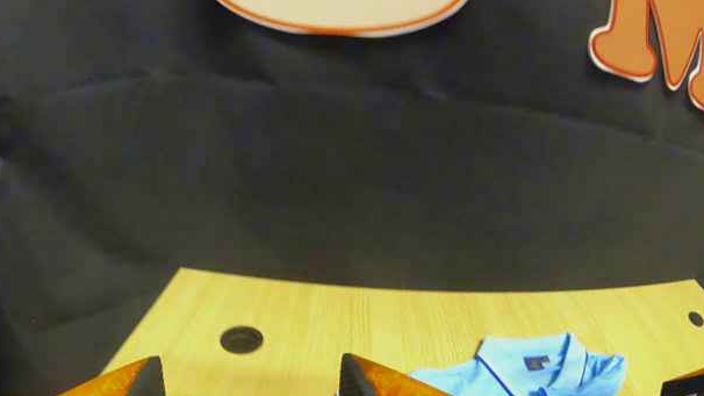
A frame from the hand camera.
Estimate the camera's range to the surface at 311,160. Around 42.7 centimetres.
Estimate the camera's range to the surface at 70,40. Around 30.3 centimetres.
Estimate the camera's range to the surface at 167,264. Around 49.5 centimetres.
Estimate the camera's range to the surface at 192,354. Around 37.7 centimetres.
Estimate the camera's range to the surface at 516,322. Around 44.6 centimetres.
